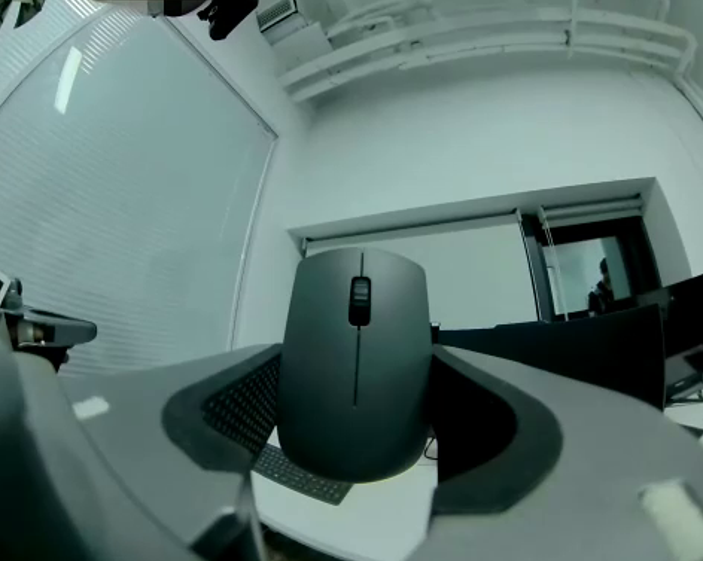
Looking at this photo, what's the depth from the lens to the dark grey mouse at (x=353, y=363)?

9.6 cm

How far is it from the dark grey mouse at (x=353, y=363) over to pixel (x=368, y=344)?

1.0 cm

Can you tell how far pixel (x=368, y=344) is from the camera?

9.8 cm

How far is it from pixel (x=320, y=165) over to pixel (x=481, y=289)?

122.8 cm

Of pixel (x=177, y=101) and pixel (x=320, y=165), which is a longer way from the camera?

pixel (x=320, y=165)

